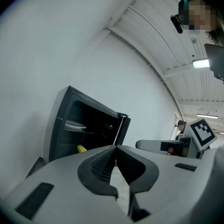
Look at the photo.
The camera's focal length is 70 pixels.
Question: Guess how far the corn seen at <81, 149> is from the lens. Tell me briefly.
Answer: Depth: 43.7 centimeters.

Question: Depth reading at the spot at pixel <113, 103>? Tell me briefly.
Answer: Maybe 107.0 centimeters.

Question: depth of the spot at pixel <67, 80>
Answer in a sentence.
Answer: That's 74.3 centimeters.

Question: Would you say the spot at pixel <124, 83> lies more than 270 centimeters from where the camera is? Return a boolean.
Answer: false

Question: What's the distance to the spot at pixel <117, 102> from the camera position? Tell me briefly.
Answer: Around 110.2 centimeters.

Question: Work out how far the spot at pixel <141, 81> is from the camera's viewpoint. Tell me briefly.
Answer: Depth: 131.5 centimeters.

